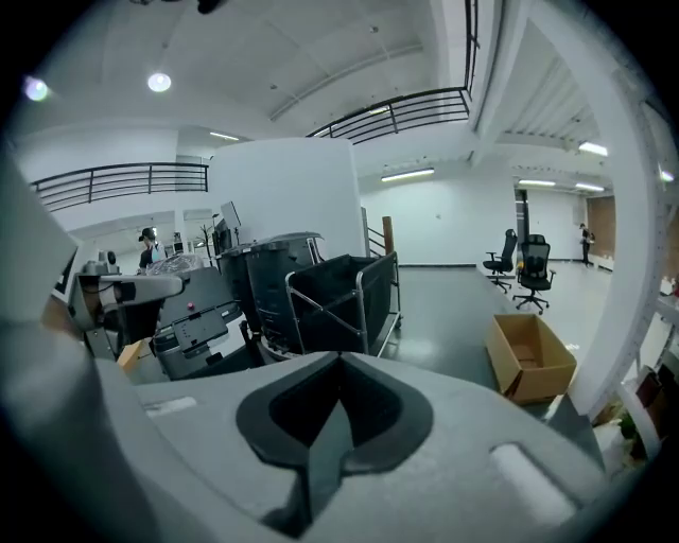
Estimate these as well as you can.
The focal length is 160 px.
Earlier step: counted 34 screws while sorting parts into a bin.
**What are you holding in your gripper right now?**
Nothing that can be seen

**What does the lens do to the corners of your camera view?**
It leaves them dark

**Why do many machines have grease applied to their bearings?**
Grease reduces friction and wear between the moving parts.

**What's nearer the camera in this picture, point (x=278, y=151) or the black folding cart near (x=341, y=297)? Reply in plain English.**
The black folding cart near (x=341, y=297), by the look of it.

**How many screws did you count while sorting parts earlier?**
34 screws

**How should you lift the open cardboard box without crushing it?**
Support it from underneath, gripping gently

